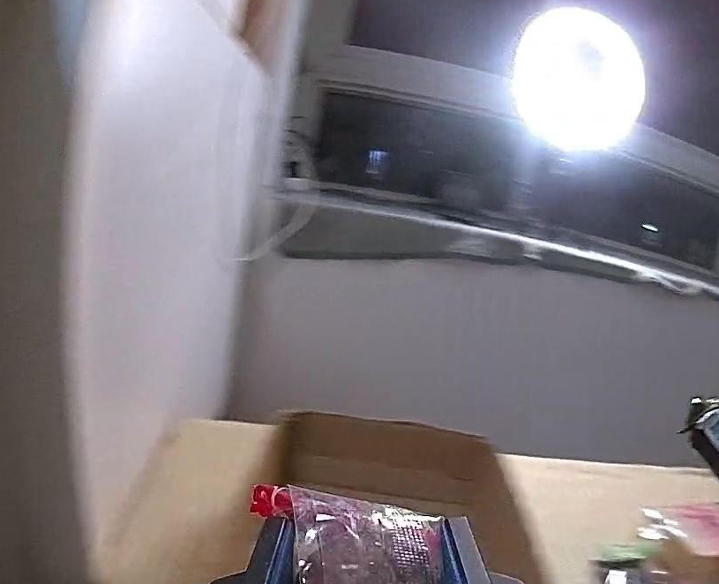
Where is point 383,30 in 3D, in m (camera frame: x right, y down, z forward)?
(0.069, -0.808, 1.531)

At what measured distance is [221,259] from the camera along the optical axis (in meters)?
0.68

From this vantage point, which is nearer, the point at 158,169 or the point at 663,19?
the point at 158,169

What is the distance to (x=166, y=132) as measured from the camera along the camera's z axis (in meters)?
0.37

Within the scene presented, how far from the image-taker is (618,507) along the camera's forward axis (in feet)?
1.44

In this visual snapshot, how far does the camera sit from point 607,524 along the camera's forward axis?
40.9cm

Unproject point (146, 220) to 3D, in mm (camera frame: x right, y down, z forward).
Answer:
(-148, -55, 362)

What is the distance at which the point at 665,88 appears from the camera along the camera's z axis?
1.60 metres

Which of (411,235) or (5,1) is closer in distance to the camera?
(5,1)

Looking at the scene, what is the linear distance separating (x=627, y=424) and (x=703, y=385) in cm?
20.4

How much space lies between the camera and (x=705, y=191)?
168.0 centimetres

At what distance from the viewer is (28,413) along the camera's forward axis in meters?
0.24

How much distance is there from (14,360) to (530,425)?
3.030ft

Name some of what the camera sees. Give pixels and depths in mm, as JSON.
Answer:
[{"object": "box", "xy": [395, 451], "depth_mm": 411}]

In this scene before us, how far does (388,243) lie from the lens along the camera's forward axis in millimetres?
892

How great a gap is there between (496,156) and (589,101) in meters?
0.70

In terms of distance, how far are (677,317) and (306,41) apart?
123.2 centimetres
